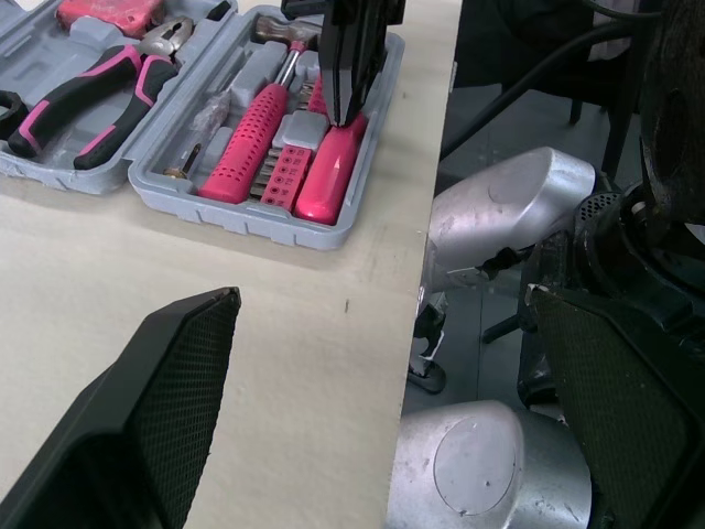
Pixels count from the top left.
Going by depth from the camera, is the point at <151, 393> the nearer one relative to the point at <568, 462>?
yep

Tell me how far it is between the point at <568, 462> and the point at <231, 57>. Use a full sentence.
The vector from the point at <568, 462> to the point at <231, 57> has a length of 32.1 cm.

At what distance from the camera does the point at <264, 215> appear? Use a full sentence.
In this image, the depth of the point at <264, 215> is roughly 21.1 cm.

What's the length of the vector from the point at <68, 121> to the point at <151, 393>? Use a full sentence.
The distance of the point at <68, 121> from the point at <151, 393> is about 25.3 cm.

